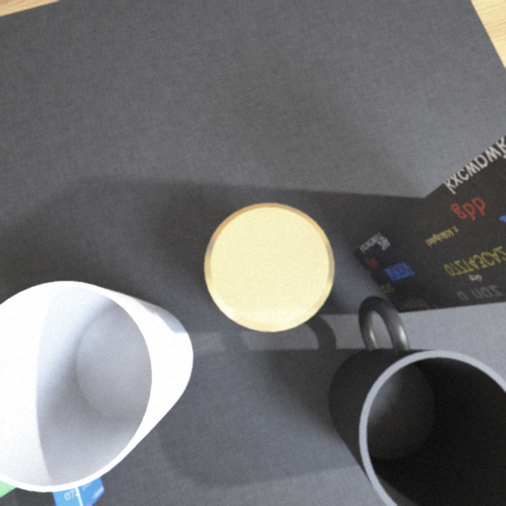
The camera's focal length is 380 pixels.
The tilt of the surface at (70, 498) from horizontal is 0 degrees.
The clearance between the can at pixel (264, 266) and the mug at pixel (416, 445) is 3.2 cm.
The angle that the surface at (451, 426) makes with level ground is 88 degrees.
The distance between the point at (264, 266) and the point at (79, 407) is 18.4 cm.
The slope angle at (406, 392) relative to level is 0 degrees.
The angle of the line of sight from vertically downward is 11 degrees.
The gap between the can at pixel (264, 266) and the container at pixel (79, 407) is 3.5 cm.
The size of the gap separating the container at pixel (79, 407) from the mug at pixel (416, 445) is 10.6 cm.
